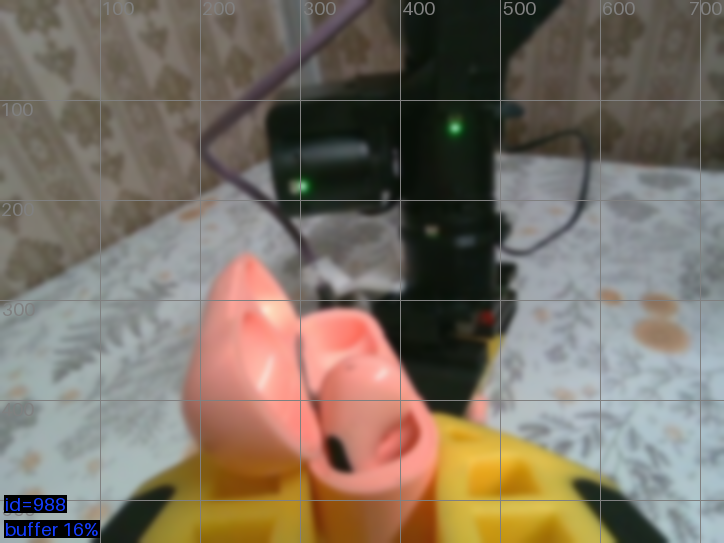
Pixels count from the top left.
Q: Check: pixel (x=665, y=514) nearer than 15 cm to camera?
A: no
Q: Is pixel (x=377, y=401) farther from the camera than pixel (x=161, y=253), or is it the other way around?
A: pixel (x=161, y=253)
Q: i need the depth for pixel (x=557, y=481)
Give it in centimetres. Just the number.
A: 6.1
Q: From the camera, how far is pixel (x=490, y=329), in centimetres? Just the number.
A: 24.9
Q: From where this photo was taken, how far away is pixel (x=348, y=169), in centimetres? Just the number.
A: 23.4
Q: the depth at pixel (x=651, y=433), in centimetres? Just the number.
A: 28.6
